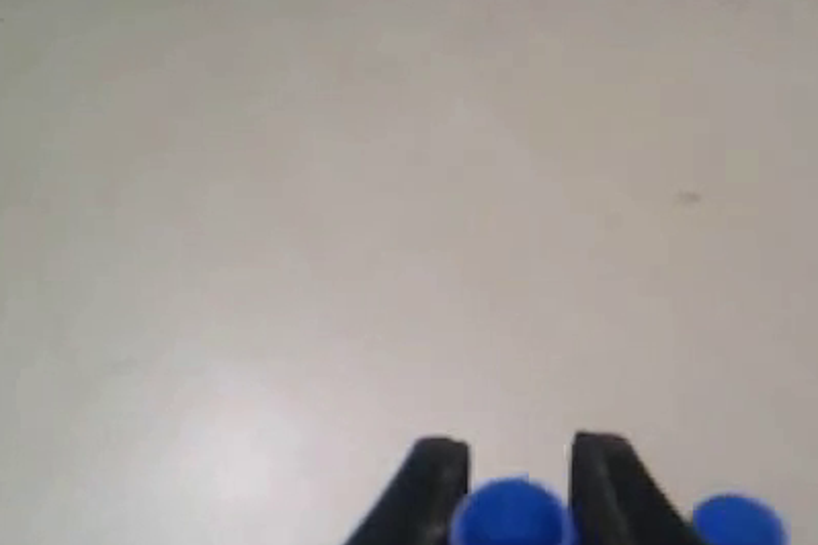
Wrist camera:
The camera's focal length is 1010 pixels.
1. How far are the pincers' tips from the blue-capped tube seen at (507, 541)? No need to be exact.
I'd put it at 1in.
